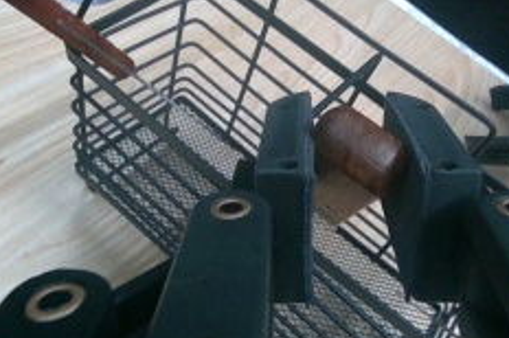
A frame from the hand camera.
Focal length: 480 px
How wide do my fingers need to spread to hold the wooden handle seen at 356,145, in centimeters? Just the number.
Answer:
1.1
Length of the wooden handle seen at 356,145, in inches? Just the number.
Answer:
0.7
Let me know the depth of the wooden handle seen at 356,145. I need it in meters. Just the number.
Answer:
0.093
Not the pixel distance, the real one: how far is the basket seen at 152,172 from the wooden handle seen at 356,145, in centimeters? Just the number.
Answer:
22.8
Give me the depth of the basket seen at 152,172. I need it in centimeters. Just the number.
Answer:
29.5
